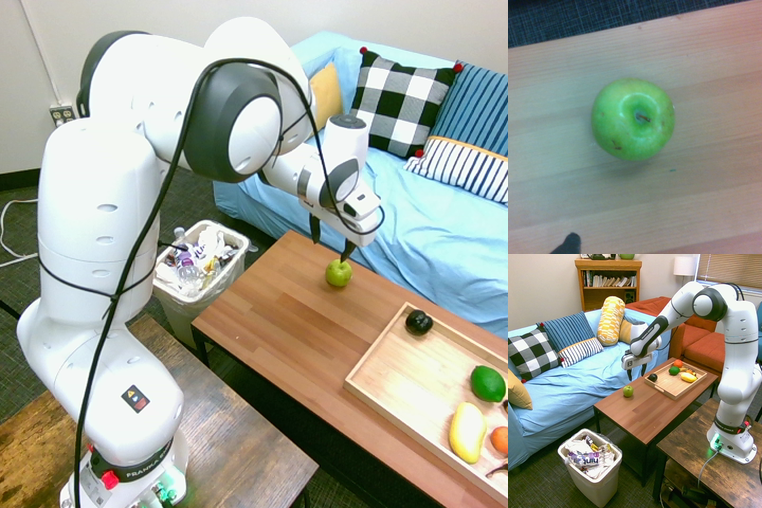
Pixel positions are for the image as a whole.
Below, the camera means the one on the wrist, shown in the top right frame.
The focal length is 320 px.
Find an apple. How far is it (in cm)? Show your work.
Pixel: (633, 119)
Edges: (591, 119), (674, 119)
Size in pixels = 674 - 591 = 83 px
Actual size ≈ 7.0 cm
Distance = focal length × actual size / size in pixels = 320 × 7.0 / 83 = 27.0 cm
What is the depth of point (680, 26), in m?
0.314
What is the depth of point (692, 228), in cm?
30.1
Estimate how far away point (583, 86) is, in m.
0.309
